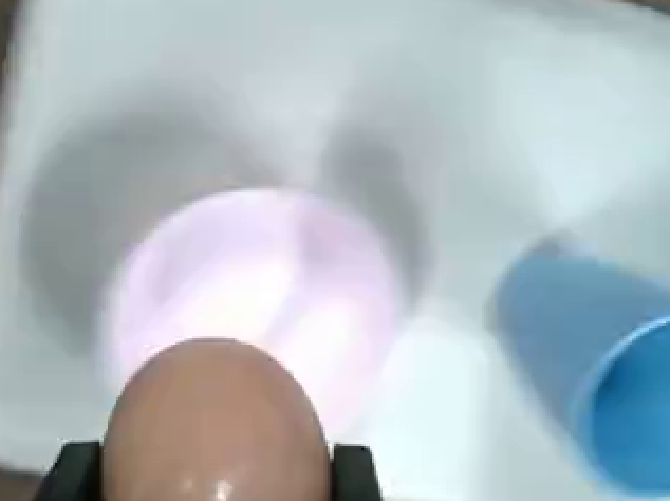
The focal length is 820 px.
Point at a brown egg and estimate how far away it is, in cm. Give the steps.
Pixel: (214, 478)
Endpoints: (104, 481), (328, 481)
Size in the image = 328 - 104 = 224 px
Physical size ≈ 3.7 cm
Depth = focal length * physical size / size in the image = 820 * 3.7 / 224 = 13.5 cm
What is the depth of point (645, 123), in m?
0.379
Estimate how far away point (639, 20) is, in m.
0.363
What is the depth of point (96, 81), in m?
0.336
